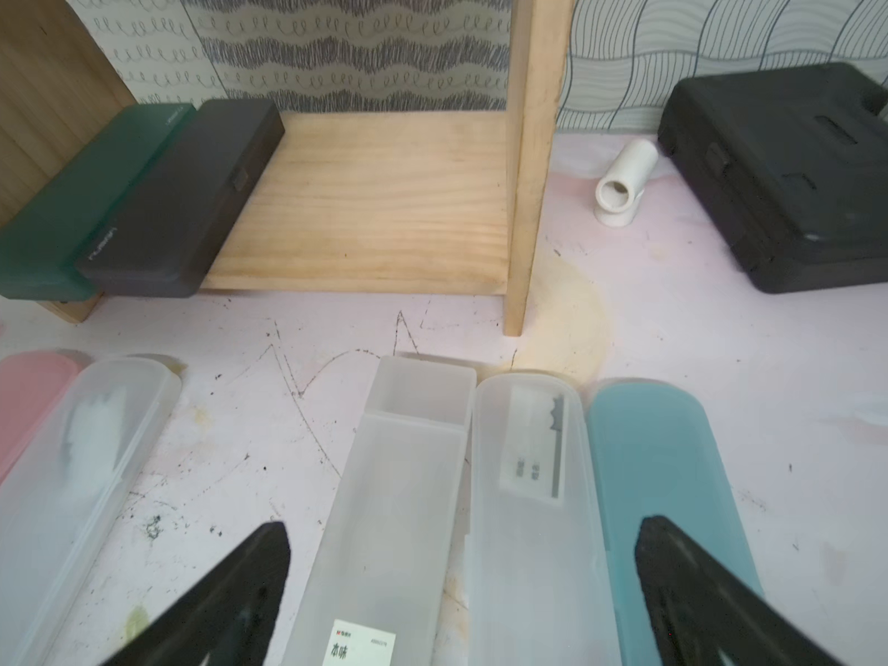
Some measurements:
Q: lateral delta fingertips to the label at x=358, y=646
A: 5.0 cm to the left
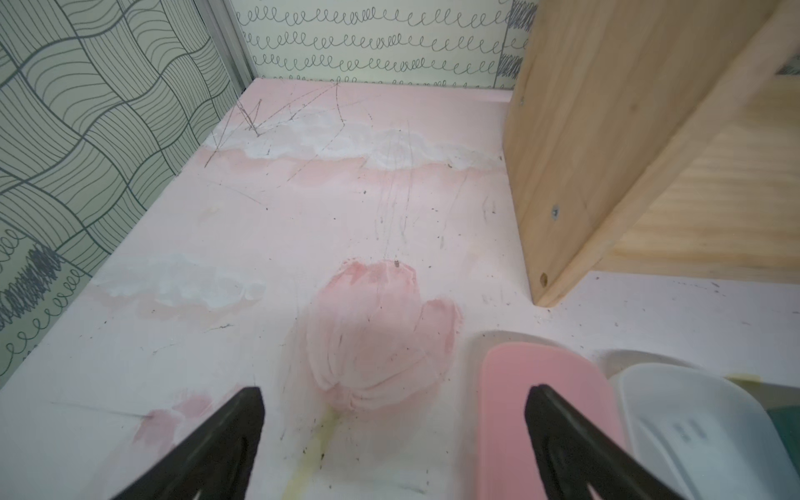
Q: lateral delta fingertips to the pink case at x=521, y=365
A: 8.4 cm to the right
